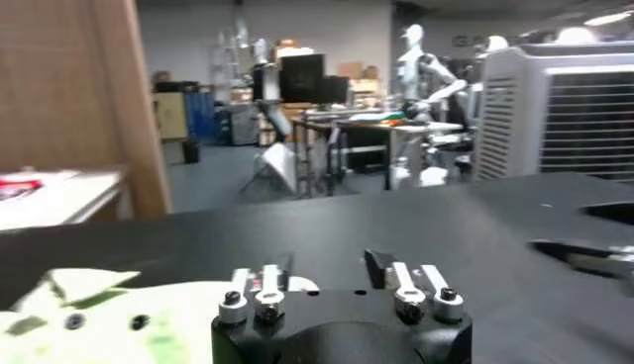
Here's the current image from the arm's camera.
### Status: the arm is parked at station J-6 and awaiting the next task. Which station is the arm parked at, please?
Station J-6

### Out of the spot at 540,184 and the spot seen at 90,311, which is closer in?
The spot seen at 90,311.

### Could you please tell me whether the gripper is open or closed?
The gripper is open.

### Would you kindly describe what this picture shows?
A black gripper is held over a dark tabletop with a pale, green-marked item on it, and behind it is a cluttered workshop with a humanoid robot-like figure, desks, monitors and a large grey slatted unit.

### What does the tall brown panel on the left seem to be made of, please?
Wood, or something wood-like

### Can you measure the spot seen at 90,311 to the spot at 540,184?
812 mm.

